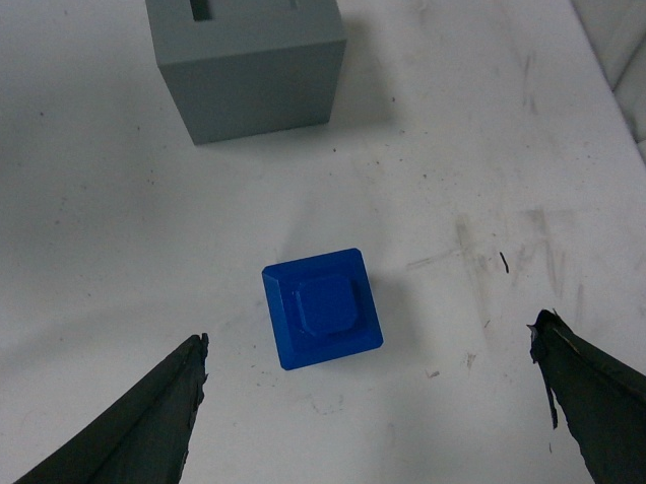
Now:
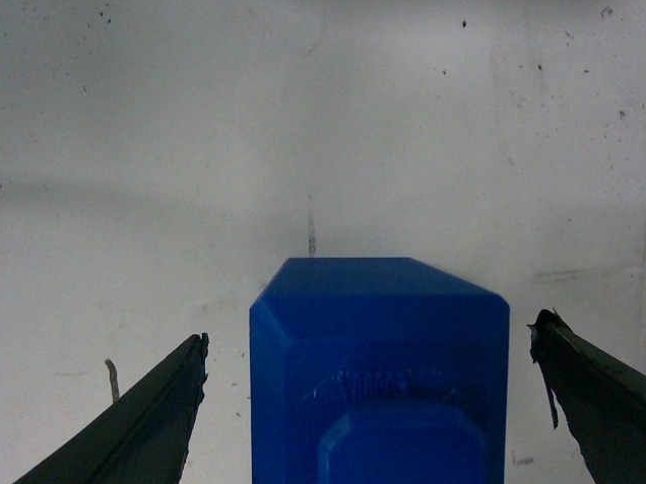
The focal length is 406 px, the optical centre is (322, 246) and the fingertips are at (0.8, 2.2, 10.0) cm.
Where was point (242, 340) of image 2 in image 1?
[252, 337]
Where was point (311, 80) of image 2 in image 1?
[263, 191]
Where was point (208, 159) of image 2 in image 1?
[216, 241]
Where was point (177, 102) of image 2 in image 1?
[194, 216]
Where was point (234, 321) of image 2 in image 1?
[246, 328]
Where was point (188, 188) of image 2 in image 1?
[207, 261]
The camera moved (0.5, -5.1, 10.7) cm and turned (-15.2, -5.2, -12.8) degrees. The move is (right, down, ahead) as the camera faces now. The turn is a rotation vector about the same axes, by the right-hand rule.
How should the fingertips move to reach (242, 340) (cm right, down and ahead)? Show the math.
Match in image 1: (252, 337)
Lens distortion: small
With the camera's turn undone = (252, 337) rotated by (15.2, 5.2, 12.8) degrees = (284, 215)
Parallax in y = 215 - 340 = -125 px
Pixels from centre = 215 - 246 = -31 px
Depth = (focal length * move down - pixels from centre * move ahead) / parallax = (406 * (-5.1) - (-31) * 10.7) / (-125) = (-2070.6 - (-331.7)) / (-125) = -1738.9 / (-125) = 13.9 cm
Right of the camera = (x - centre x) * depth / focal length = (242 - 322) * 13.9 / 406 = -2.7 cm
Down from the camera = (y - centre y) * depth / focal length = (340 - 246) * 13.9 / 406 = 3.2 cm
Offset = (right, down, depth) - fingertips = (-2.7, 3.2, 13.9) - (0.8, 2.2, 10.0) = (-3.5, 1.0, 3.9) cm
Is that point where the fingertips would close? no
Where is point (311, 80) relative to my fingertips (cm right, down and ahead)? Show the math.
Match in image 1: (263, 191)
Lens distortion: small
With the camera's turn undone = (263, 191) rotated by (15.2, 5.2, 12.8) degrees = (324, 67)
Parallax in x = 324 - 311 = 13 px
Pixels from centre = 324 - 322 = 2 px
Depth = (focal length * move right - pixels from centre * move ahead) / parallax = (406 * 0.5 - 2 * 10.7) / 13 = (203 - 21.4) / 13 = 181.6 / 13 = 14.0 cm
Right of the camera = (x - centre x) * depth / focal length = (311 - 322) * 14.0 / 406 = -0.4 cm
Down from the camera = (y - centre y) * depth / focal length = (80 - 246) * 14.0 / 406 = -5.7 cm
Offset = (right, down, depth) - fingertips = (-0.4, -5.7, 14.0) - (0.8, 2.2, 10.0) = (-1.2, -7.9, 4.0) cm
Is that point where the fingertips would close? no
